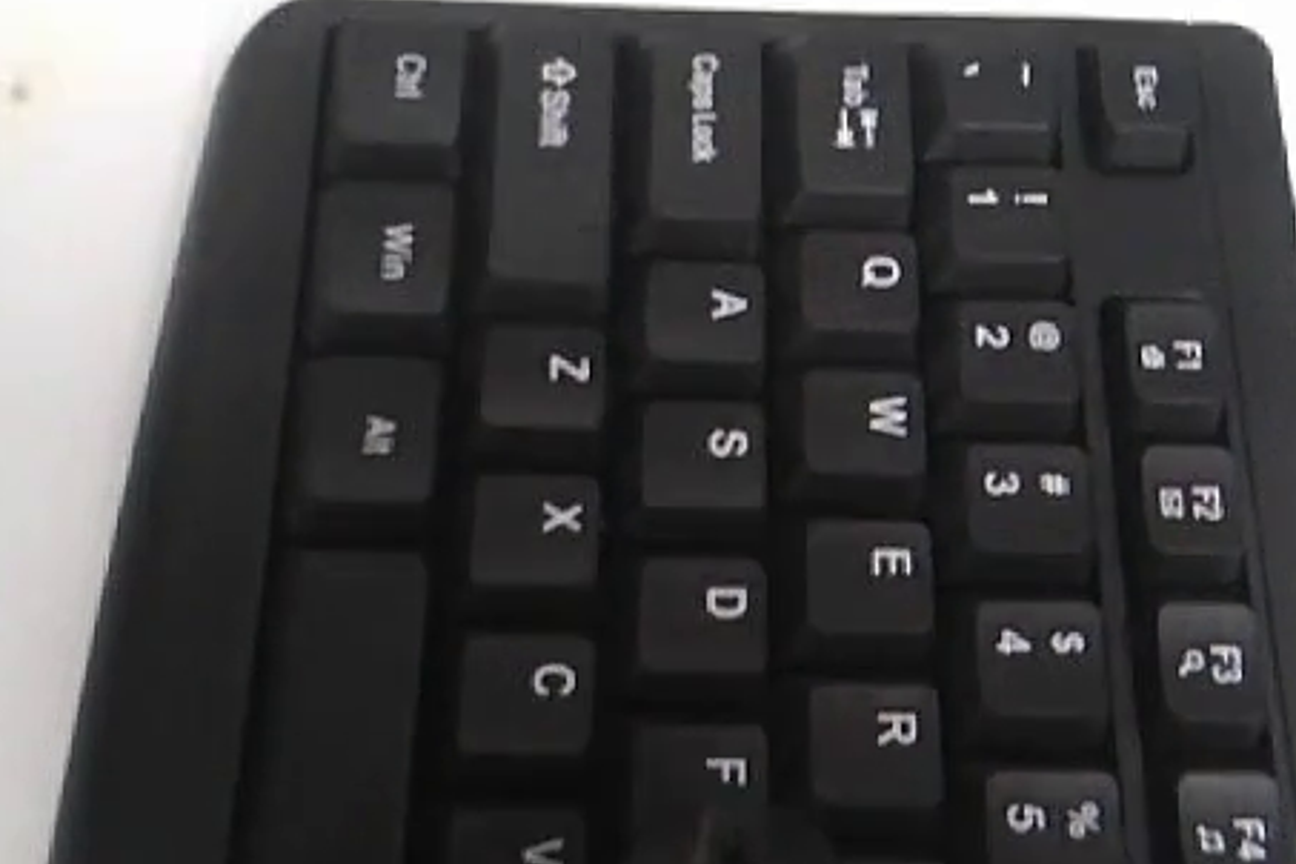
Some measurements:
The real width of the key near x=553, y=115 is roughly 0.6 inches.
